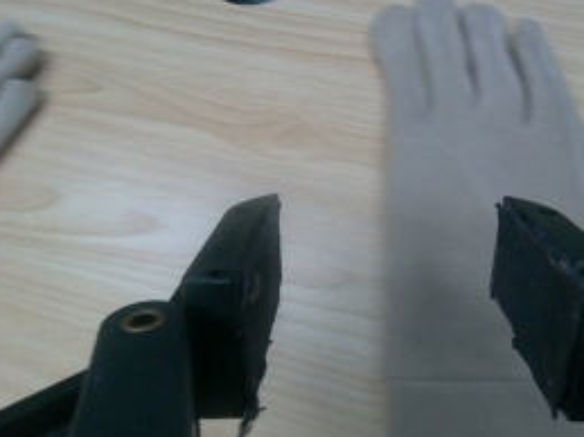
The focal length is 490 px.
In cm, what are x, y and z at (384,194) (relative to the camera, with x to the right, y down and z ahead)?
(3.9, -1.0, 20.2)

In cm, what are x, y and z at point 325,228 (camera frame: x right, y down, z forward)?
(1.4, 0.4, 19.8)

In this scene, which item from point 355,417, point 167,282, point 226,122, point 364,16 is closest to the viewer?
point 355,417

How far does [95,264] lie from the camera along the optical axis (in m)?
0.204

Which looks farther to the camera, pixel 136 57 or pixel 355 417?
pixel 136 57

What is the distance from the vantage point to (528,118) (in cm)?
19.1

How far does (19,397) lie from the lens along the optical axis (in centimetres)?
18.1

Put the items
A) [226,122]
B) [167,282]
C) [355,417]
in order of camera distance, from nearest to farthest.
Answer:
[355,417]
[167,282]
[226,122]

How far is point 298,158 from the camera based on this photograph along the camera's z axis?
8.56 inches

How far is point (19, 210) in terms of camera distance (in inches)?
8.76

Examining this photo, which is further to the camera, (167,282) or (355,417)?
(167,282)

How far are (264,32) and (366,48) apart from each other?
0.056 m

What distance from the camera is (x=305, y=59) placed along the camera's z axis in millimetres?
248

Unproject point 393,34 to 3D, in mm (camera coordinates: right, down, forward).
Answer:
(50, -90, 235)

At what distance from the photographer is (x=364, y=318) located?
0.177 metres

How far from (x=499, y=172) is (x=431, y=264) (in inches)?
1.85

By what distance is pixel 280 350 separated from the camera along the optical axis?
0.577ft

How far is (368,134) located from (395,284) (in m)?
0.079

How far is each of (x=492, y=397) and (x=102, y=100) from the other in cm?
21.9

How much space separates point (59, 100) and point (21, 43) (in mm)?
39

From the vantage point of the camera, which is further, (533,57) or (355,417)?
(533,57)

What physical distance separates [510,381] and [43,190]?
0.669 feet

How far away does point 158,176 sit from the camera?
0.729 ft
